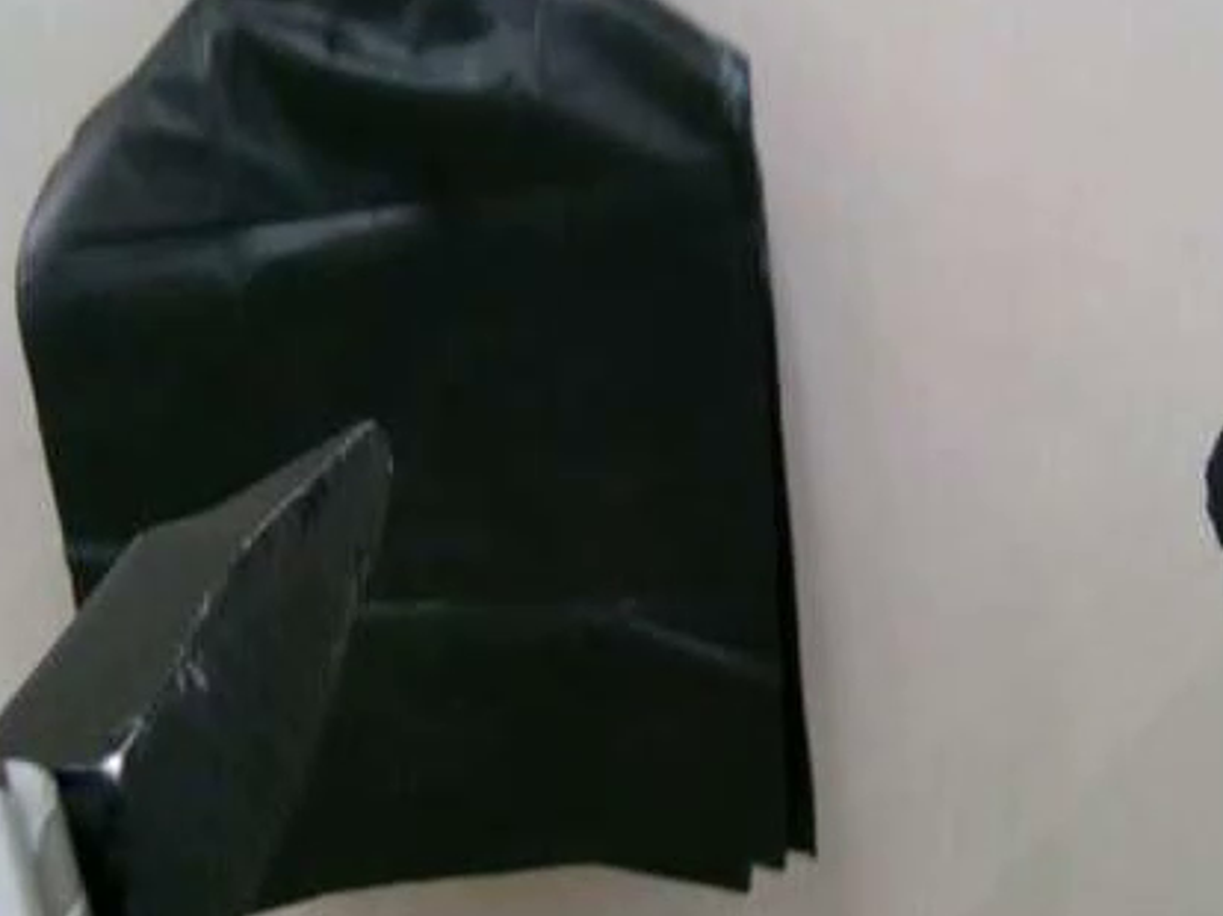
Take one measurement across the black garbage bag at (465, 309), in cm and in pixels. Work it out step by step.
Actual size ≈ 30.3 cm
Edge pixels: (25, 346), (767, 284)
Size in pixels = √((767 − 25)² + (346 − 284)²) = 745 px
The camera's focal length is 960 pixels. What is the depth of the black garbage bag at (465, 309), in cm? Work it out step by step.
Distance from the camera = focal length × actual size / size in pixels = 960 × 30.3 / 745 = 39.0 cm
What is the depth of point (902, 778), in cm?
53.5
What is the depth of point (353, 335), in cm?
40.2
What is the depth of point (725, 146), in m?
0.381
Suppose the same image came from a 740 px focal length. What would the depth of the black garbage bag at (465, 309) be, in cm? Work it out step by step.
Distance from the camera = focal length × actual size / size in pixels = 740 × 30.3 / 745 = 30.1 cm
